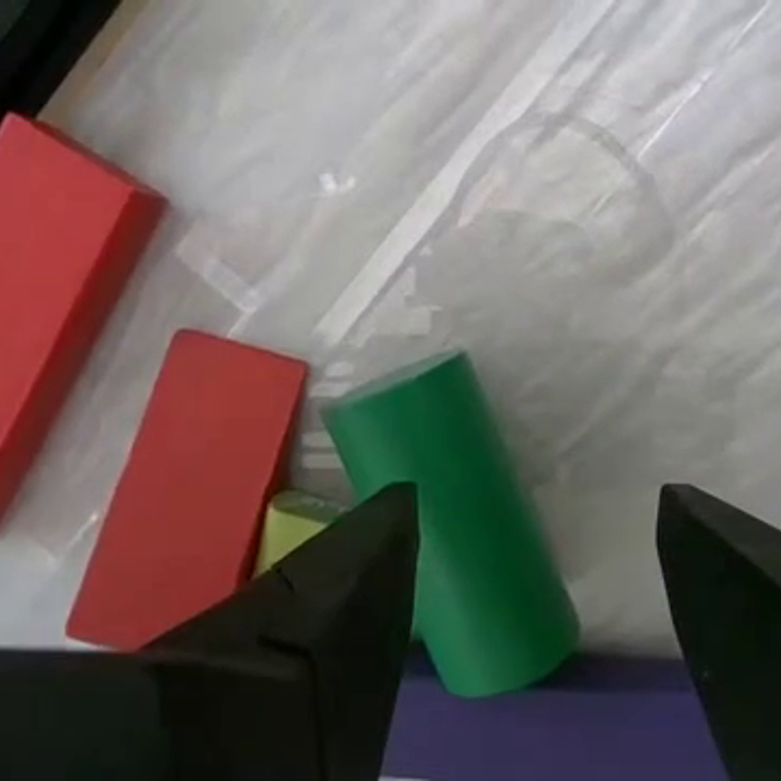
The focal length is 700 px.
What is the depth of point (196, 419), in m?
0.144
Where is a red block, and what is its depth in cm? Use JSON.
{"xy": [53, 226], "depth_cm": 13.3}
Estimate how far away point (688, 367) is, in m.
0.150
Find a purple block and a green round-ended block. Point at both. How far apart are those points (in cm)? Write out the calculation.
Purple block: pixel (608, 723), depth ≈ 14.7 cm
Green round-ended block: pixel (411, 426), depth ≈ 12.7 cm
Offset across the image ≈ 7.5 cm
Depth offset = 14.7 - 12.7 = 2.0 cm
Total distance = sqrt(offset across the image^2 + depth offset^2) = sqrt(7.5^2 + 2.0^2) = 7.8 cm
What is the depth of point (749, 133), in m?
0.142
